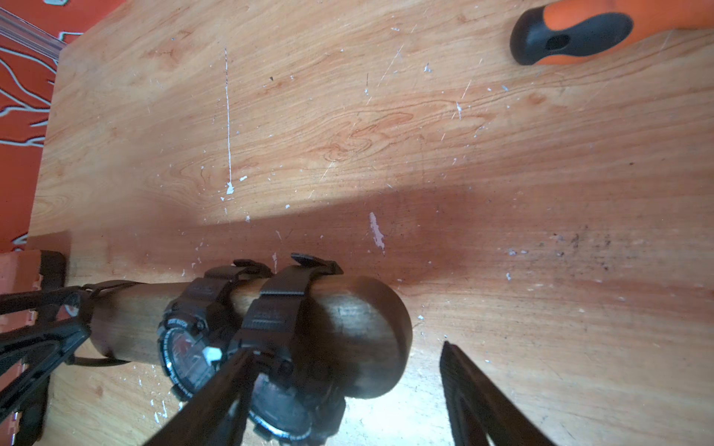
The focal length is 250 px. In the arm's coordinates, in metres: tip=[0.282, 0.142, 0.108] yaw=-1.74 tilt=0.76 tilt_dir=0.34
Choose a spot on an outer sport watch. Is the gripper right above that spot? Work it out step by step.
Outer sport watch: at (285, 405)
Going straight down, the gripper lands at: (361, 351)
Offset right in the picture ≈ -0.027 m
Offset up in the picture ≈ -0.019 m
Picture right, in the arm's axes = (cos(yaw), sin(yaw)) = (cos(-1.74), sin(-1.74)) = (-0.168, -0.986)
Picture up, in the arm's axes = (-sin(yaw), cos(yaw)) = (0.986, -0.168)
Move = offset right · picture right + offset up · picture up = -0.027 · (-0.168, -0.986) + (-0.019) · (0.986, -0.168) = (-0.014, 0.030) m
Goal = tip + move = (0.282, 0.142) + (-0.014, 0.030) = (0.268, 0.172) m
Length of the move = √((-0.014)² + 0.030²) = 0.033 m
Lined up (within 0.02 m)? 0.033 ≥ 0.02, so no
